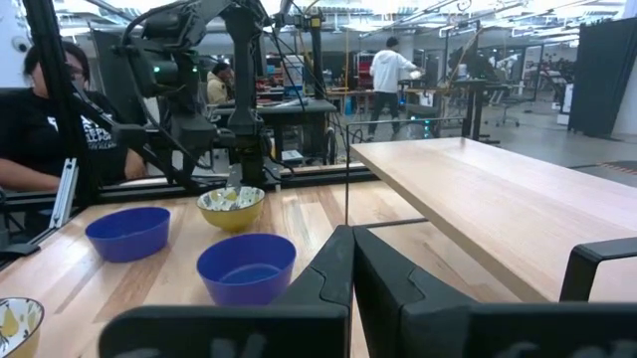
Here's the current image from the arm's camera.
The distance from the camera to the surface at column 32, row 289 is 0.4 m.
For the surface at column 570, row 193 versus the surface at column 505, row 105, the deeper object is the surface at column 505, row 105.
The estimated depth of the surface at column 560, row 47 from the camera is 4.2 m.
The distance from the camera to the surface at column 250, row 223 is 0.6 m.
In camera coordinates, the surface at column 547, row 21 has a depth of 4.1 m.
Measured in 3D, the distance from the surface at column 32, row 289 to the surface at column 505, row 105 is 5.0 m.
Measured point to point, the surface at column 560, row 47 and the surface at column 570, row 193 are 5.2 m apart.
